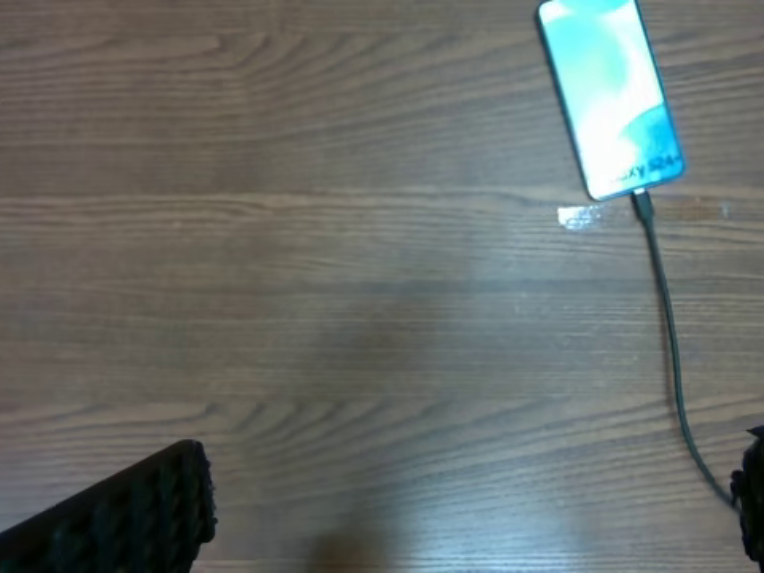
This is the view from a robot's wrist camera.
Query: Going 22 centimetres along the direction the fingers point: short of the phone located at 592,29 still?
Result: yes
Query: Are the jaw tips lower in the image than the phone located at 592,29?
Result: yes
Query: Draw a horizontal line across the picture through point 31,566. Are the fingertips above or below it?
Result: above
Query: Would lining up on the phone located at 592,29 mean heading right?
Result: yes
